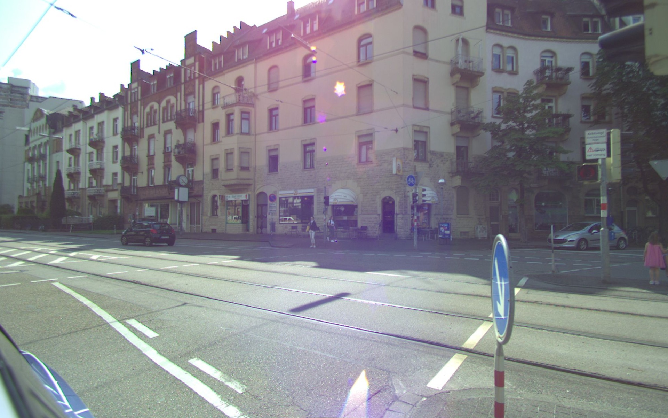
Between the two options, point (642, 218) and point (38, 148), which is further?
point (38, 148)

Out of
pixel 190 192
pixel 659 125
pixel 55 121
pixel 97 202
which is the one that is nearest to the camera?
pixel 659 125

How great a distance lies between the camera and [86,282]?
777cm

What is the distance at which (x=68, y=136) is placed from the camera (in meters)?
54.7

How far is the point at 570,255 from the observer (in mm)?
14402

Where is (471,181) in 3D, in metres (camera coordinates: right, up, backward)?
(10.13, 1.80, -24.62)

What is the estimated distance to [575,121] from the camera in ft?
87.6

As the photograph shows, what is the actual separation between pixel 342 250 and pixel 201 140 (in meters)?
23.5

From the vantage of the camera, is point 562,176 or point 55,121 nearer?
point 562,176

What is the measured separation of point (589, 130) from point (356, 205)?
61.5 feet

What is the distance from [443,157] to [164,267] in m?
19.4

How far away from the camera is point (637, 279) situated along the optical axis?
796 centimetres

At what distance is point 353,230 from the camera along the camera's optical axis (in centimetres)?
2424

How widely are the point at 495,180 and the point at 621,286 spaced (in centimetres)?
1612

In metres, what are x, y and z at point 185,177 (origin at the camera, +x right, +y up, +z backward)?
(-12.18, 2.52, -29.54)

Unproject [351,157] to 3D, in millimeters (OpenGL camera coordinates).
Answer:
(1599, 3488, -24659)

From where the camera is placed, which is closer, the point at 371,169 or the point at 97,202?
the point at 371,169

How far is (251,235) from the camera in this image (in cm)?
2856

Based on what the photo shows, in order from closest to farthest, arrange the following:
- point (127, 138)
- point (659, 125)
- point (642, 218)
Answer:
1. point (659, 125)
2. point (642, 218)
3. point (127, 138)

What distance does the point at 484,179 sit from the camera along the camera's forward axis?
2228cm

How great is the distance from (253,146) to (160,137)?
15.4 meters

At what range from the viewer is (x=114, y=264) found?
11.0 metres

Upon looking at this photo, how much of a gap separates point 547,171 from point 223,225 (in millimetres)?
27400
